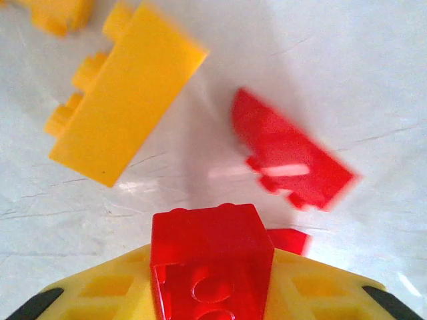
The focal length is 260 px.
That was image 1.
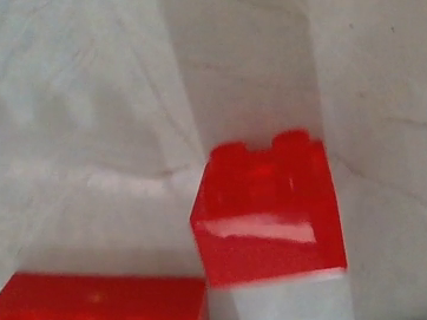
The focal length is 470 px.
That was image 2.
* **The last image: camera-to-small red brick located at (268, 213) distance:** 9.6 centimeters
